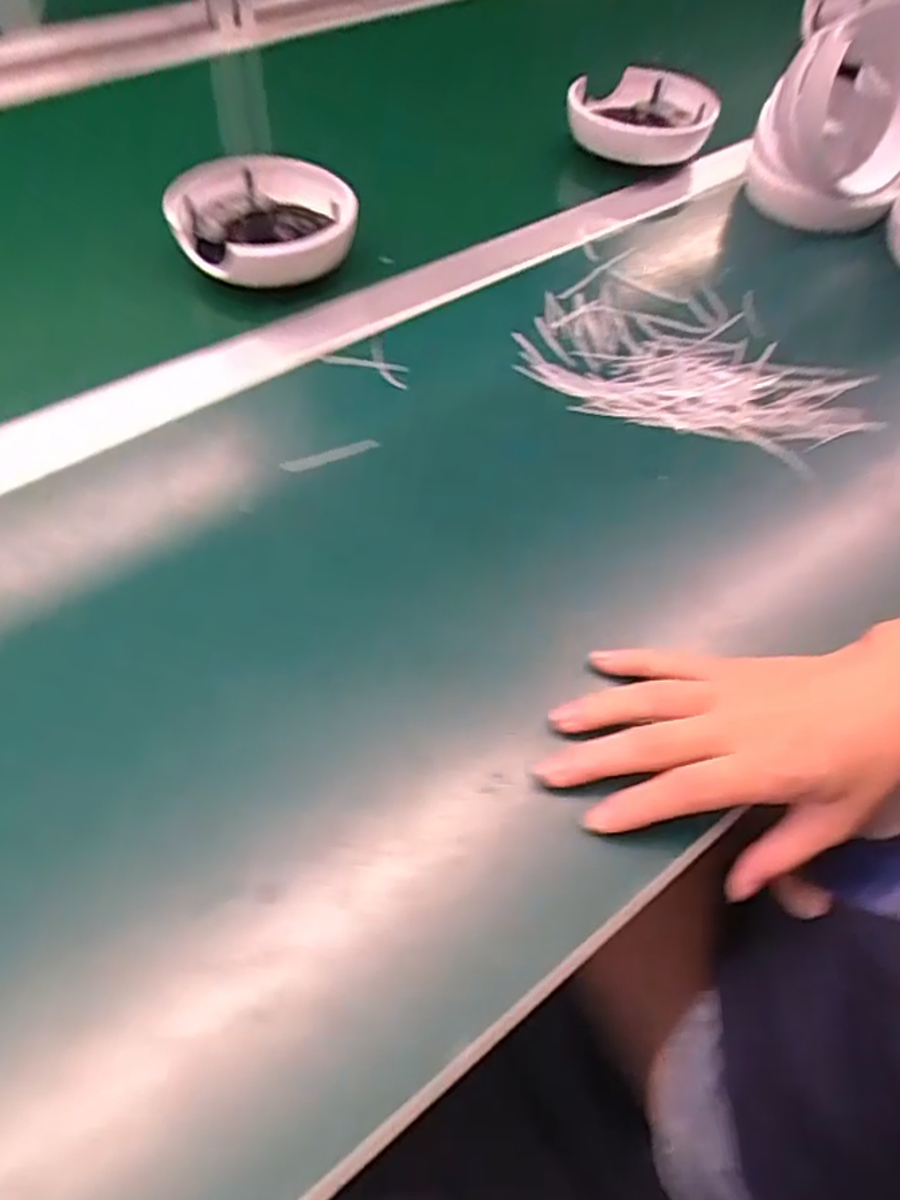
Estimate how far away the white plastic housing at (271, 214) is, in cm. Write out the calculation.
Edge pixels: (165, 221), (358, 221)
True size ≈ 12.8 cm
Size in the image = 358 - 165 = 193 px
Focal length ≈ 790 px
Depth = focal length × true size / size in the image = 790 × 12.8 / 193 = 52.4 cm
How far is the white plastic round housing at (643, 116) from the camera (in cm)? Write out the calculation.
Edge pixels: (566, 102), (719, 116)
True size ≈ 13.3 cm
Size in the image = √((719 - 566)² + (116 - 102)²) = 154 px
Depth = focal length × true size / size in the image = 790 × 13.3 / 154 = 68.2 cm
